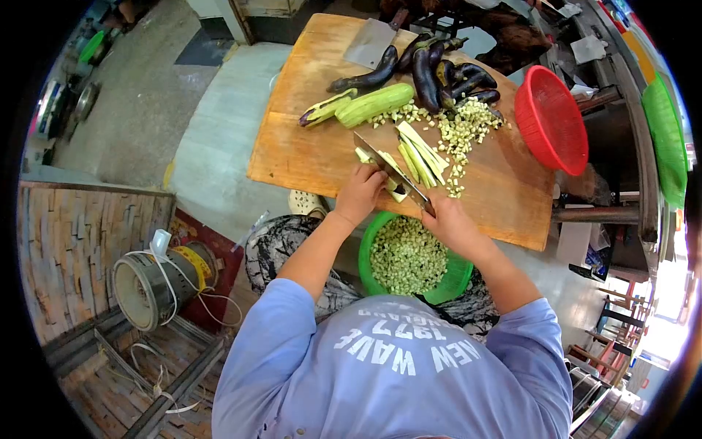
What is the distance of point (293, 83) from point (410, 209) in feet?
1.317

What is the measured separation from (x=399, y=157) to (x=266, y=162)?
289mm

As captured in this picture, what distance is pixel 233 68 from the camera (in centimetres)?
74.0

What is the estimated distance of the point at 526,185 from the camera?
0.522m

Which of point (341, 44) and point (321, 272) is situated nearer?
point (321, 272)

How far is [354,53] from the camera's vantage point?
452 mm

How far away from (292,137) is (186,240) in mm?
694

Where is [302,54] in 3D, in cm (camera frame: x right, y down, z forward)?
(-14.4, -41.7, 43.7)

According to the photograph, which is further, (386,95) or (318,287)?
(386,95)

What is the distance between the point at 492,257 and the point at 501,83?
575 millimetres

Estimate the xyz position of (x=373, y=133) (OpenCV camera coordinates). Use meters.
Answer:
(0.030, -0.193, 0.467)

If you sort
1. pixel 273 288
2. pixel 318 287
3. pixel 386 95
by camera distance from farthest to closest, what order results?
1. pixel 386 95
2. pixel 318 287
3. pixel 273 288

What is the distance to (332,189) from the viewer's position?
1.534ft

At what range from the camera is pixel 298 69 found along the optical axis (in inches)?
17.26

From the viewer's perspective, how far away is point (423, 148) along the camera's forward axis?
1.542ft

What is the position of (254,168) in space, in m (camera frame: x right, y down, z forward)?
(-0.228, -0.115, 0.442)

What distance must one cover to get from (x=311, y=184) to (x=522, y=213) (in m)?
0.583

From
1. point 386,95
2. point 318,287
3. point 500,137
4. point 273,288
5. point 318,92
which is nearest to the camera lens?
point 273,288

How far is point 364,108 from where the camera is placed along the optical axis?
1.329 ft

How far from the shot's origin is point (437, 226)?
0.344 m

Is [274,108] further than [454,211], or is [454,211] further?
[274,108]

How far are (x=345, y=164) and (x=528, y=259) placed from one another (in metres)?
1.078

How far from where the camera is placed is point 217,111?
30.05 inches
